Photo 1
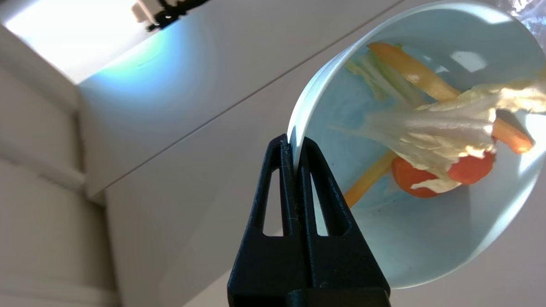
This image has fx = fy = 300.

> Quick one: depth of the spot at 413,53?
6.8 inches.
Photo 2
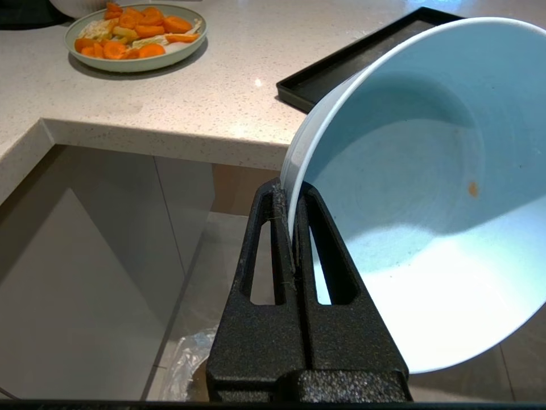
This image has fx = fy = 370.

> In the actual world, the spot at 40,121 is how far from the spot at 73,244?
7.6 inches.
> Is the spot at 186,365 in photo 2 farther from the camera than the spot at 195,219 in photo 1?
Yes.
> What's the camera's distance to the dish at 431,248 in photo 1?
7.4 inches.
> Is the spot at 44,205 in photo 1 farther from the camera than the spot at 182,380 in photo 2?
No.
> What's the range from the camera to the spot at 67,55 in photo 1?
74.8 inches.
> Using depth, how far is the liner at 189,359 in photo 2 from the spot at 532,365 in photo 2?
38.2 inches.
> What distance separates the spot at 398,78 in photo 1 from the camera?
6.9 inches.
